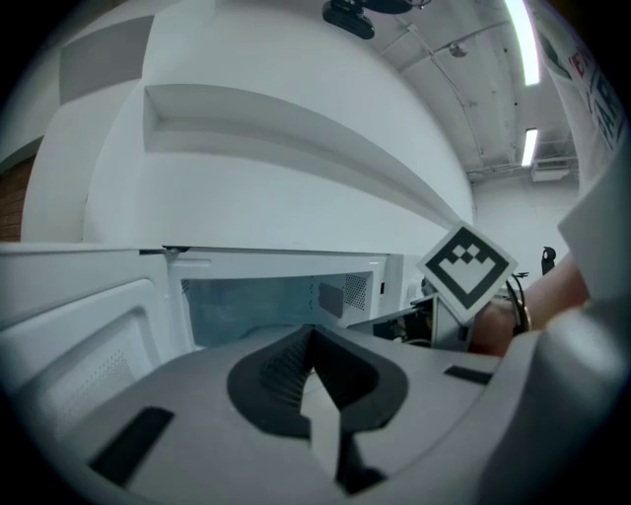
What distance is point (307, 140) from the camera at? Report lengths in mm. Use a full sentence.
Seen from the camera, point (307, 140) lies at a depth of 540 mm.
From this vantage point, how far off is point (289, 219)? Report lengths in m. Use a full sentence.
The depth of point (289, 219) is 0.532 m.
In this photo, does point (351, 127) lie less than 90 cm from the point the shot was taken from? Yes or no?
Yes.
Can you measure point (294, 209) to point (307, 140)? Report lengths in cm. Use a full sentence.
Measured in 3D, the distance from point (294, 209) to point (307, 140) is 31.5 cm.
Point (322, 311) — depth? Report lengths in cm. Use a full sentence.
Measured from the camera, point (322, 311) is 39.5 cm away.
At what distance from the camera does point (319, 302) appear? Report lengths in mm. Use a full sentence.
In camera coordinates, point (319, 302) has a depth of 410 mm.
